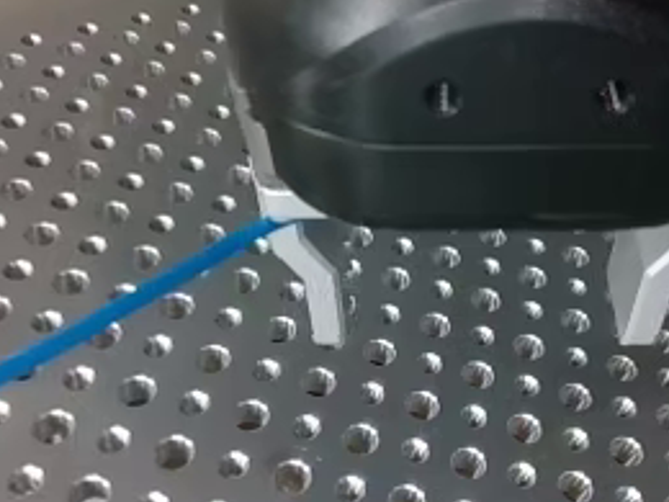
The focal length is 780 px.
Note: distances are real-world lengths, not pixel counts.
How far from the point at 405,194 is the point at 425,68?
0.67 inches

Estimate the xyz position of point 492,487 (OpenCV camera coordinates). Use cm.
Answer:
(4.0, 6.0, 19.1)

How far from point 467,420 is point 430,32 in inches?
5.94

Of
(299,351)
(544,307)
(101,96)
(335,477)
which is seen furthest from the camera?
(101,96)

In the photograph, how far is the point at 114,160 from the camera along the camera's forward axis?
25.6cm

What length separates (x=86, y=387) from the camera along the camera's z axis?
204 mm

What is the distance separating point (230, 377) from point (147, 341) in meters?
0.024

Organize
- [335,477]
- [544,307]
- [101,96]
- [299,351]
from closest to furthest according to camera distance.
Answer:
[335,477]
[299,351]
[544,307]
[101,96]

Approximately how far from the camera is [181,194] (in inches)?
9.95

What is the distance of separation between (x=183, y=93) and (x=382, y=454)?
5.97 inches

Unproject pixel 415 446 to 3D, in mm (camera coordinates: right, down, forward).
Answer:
(21, 50, 198)

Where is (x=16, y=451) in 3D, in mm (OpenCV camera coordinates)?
(-72, 46, 187)

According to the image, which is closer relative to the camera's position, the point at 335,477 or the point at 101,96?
the point at 335,477

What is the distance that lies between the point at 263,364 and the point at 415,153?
0.137 metres

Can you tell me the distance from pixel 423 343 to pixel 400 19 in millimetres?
156

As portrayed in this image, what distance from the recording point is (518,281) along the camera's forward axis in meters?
0.241

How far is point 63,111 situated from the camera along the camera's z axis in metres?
0.269

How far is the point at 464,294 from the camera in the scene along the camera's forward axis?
23.5 centimetres

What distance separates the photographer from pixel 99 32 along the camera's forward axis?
0.301 metres

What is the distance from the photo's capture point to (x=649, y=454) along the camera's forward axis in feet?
0.669

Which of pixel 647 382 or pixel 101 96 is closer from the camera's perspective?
pixel 647 382

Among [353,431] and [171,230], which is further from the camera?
[171,230]

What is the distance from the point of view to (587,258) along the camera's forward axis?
0.827 feet
